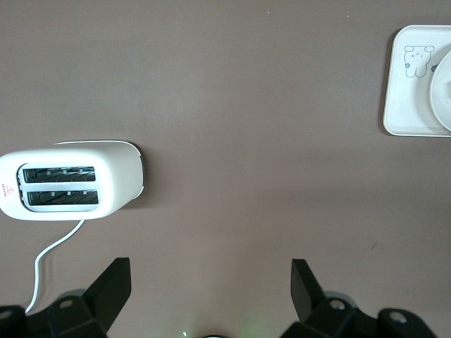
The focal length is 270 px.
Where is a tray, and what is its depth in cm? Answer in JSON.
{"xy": [420, 46], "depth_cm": 55.6}
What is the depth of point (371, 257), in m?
0.647
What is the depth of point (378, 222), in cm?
63.1
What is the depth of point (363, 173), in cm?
61.2
